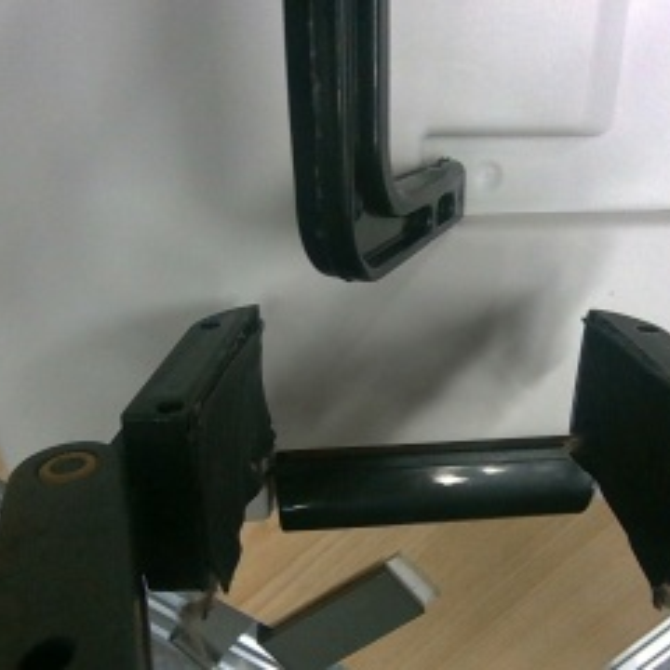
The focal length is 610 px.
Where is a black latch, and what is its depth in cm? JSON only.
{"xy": [431, 487], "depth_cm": 12.4}
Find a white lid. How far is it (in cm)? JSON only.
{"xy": [121, 180], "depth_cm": 10.2}
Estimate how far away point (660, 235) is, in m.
0.113
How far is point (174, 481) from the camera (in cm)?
6.9
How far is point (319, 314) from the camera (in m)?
0.114
